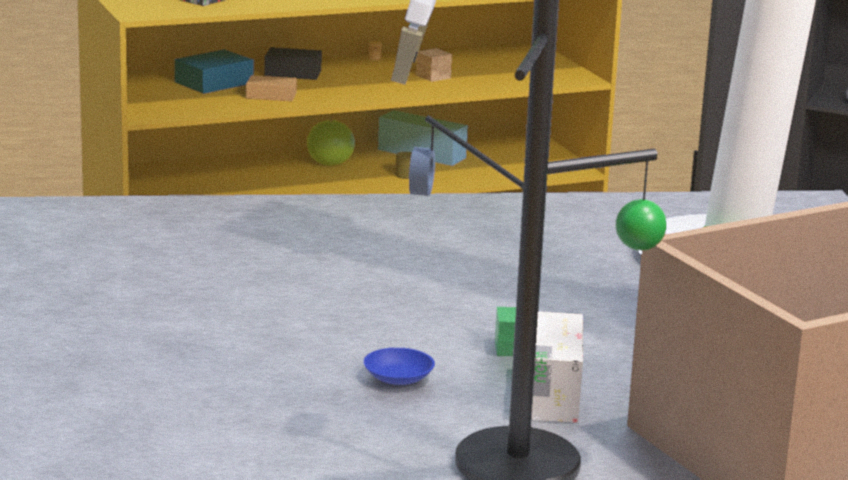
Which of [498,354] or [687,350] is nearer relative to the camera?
[687,350]

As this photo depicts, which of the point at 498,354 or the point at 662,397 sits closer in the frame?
the point at 662,397

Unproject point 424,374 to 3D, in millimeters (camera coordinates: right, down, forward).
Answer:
(1, 151, 2161)

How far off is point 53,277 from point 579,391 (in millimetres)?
732

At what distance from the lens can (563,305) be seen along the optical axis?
2.407 m

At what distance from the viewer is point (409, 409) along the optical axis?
83.38 inches

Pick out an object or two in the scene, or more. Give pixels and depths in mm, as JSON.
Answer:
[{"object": "box", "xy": [558, 367], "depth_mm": 2079}, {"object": "bowl", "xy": [399, 365], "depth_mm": 2213}]

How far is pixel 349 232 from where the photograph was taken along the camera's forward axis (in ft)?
8.582

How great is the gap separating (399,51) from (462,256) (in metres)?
0.319

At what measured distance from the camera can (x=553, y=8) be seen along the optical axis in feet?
5.972

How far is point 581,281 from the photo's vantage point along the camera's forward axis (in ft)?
8.148

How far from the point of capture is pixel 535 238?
190.3 cm

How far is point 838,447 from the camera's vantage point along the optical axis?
6.206 feet

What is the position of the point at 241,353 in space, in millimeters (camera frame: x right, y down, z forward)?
(-212, 132, 2238)

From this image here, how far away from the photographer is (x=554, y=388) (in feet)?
6.853

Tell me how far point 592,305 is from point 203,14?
3.013ft

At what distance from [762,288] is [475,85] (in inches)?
48.75

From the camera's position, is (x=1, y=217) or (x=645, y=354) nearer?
(x=645, y=354)
